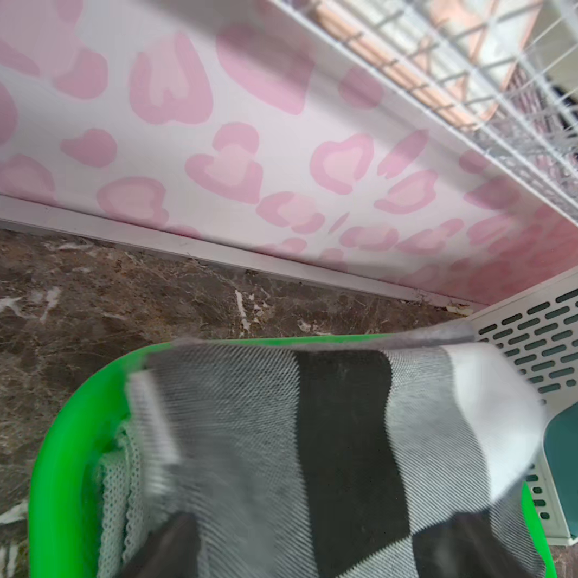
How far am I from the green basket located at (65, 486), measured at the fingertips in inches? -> Looks like 4.9 in.
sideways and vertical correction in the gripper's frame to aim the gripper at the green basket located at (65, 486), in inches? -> Move the gripper 4.3 in left and 1.5 in down.
